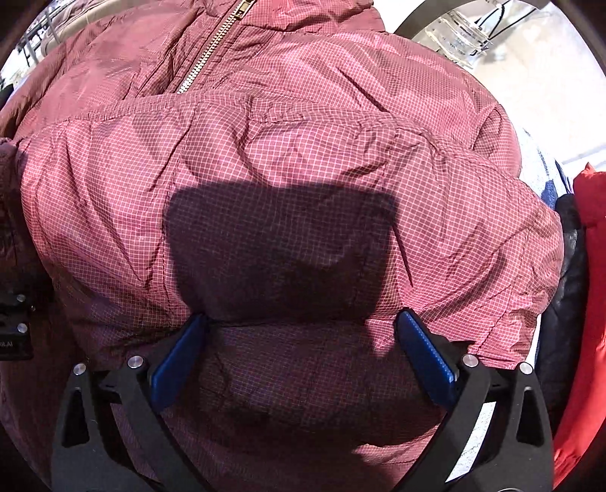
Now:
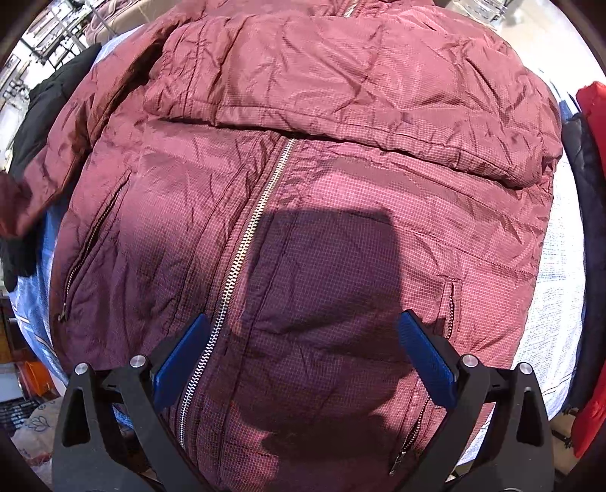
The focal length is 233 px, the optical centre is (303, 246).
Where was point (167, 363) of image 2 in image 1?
on the gripper
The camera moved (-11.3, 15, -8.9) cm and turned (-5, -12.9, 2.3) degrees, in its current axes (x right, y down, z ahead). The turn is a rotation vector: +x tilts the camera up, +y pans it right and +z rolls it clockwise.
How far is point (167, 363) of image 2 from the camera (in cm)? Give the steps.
Same point in image 1: it moves with the camera, so can't triangulate
Depth: about 6.7 cm
